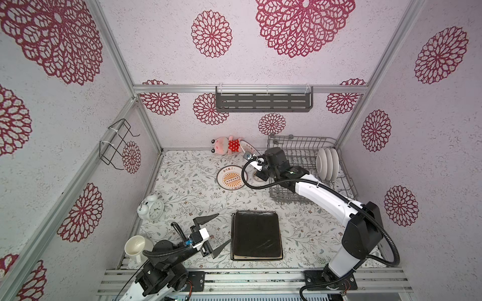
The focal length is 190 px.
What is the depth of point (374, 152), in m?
0.949
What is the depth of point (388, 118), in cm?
85.5
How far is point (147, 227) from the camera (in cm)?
89.9
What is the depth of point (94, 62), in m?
0.719
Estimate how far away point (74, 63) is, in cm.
63.3
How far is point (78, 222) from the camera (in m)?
0.648
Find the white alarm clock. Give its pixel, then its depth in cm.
(152, 208), 87.2 cm
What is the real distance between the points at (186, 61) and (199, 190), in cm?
64.5
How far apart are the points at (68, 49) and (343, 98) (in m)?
1.192
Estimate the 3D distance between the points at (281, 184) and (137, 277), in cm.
51.9
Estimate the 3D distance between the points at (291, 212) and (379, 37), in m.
0.865
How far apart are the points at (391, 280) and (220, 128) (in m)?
1.101
